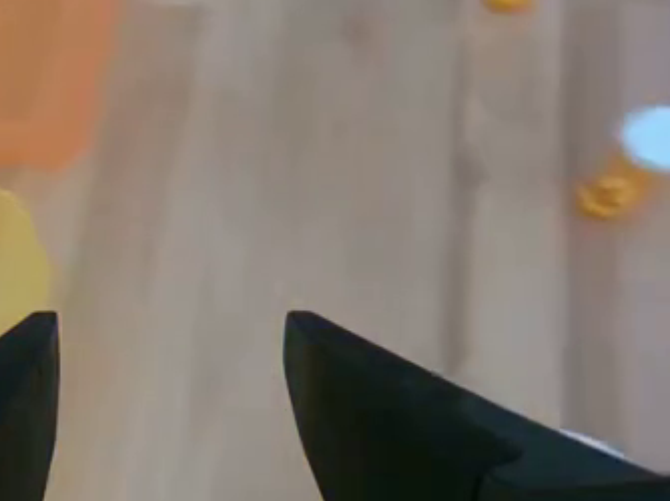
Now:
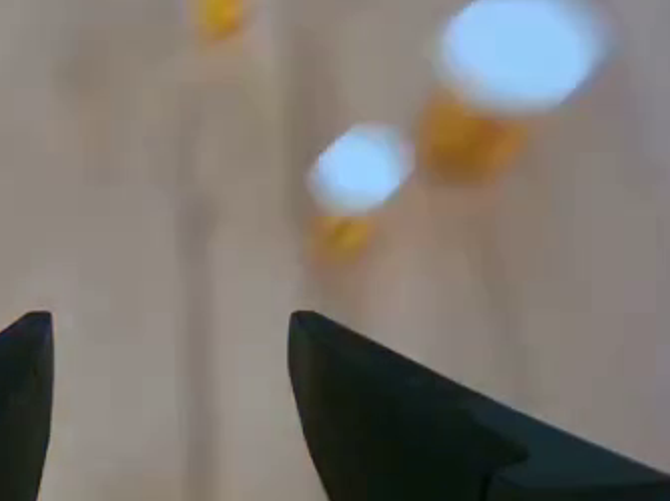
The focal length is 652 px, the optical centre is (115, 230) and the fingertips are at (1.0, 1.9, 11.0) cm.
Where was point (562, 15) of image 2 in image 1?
out of view
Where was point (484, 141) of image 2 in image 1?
out of view
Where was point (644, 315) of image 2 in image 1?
out of view
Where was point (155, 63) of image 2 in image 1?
[439, 29]
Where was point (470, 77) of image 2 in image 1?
out of view
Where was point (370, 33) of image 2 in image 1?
[667, 23]
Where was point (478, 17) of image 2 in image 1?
out of view
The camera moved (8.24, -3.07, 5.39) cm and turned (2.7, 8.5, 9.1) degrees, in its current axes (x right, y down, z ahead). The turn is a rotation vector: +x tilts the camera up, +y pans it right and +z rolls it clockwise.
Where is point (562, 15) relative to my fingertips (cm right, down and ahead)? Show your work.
In image 1: out of view, so can't triangulate
Estimated depth: about 21.1 cm
Right of the camera: about 14.7 cm
Down from the camera: about -7.1 cm
From the fingertips = (right, down, depth) - fingertips = (14.7, -7.1, 21.1) - (1.0, 1.9, 11.0) = (13.7, -9.0, 10.1) cm
Would closing now pinch that exact spot? no
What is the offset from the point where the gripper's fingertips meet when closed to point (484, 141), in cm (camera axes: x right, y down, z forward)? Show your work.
In image 1: out of view, so can't triangulate
Estimated depth: about 23.7 cm
Right of the camera = (x - centre x) * depth / focal length = (484 - 115) * 23.7 / 652 = 13.4 cm
Down from the camera = (y - centre y) * depth / focal length = (141 - 230) * 23.7 / 652 = -3.2 cm
From the fingertips = (right, down, depth) - fingertips = (13.4, -3.2, 23.7) - (1.0, 1.9, 11.0) = (12.4, -5.1, 12.7) cm
Would closing now pinch that exact spot? no
